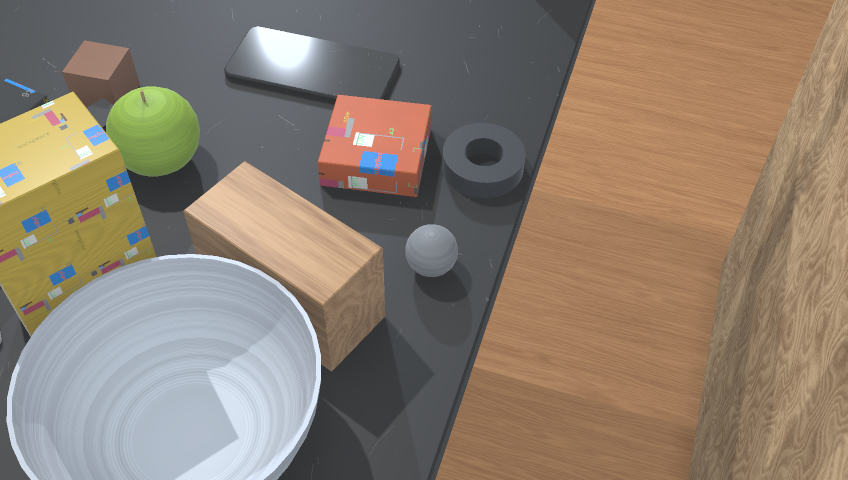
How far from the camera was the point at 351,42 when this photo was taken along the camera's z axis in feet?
2.928

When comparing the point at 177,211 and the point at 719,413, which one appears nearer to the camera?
the point at 177,211

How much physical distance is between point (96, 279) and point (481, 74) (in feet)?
1.327

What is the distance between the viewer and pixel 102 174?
0.570m

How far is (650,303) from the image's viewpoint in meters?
1.670

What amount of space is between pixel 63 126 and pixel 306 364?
211mm

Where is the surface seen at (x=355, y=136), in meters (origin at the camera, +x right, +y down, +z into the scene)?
(-0.056, -0.085, 0.775)

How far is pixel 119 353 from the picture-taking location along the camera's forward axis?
25.49 inches

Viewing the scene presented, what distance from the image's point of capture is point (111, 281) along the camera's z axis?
0.627 metres

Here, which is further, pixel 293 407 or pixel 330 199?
pixel 330 199

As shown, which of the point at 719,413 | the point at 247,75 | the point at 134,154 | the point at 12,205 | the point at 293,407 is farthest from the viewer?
the point at 719,413

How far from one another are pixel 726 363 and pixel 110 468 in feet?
3.311

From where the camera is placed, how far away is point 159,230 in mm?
749

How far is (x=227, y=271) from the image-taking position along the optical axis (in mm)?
637

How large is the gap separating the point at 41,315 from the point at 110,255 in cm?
5.8

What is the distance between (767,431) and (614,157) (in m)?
0.959

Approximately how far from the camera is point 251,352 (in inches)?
25.84

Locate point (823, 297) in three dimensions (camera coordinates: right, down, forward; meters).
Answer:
(0.385, 0.055, 0.912)

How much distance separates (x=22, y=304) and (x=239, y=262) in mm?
137

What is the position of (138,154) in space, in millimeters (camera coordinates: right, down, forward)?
(-223, -67, 739)

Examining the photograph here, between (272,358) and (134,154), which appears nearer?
(272,358)

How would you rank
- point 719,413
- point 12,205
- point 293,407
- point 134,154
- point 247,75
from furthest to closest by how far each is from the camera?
point 719,413, point 247,75, point 134,154, point 293,407, point 12,205

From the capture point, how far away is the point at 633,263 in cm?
172.5
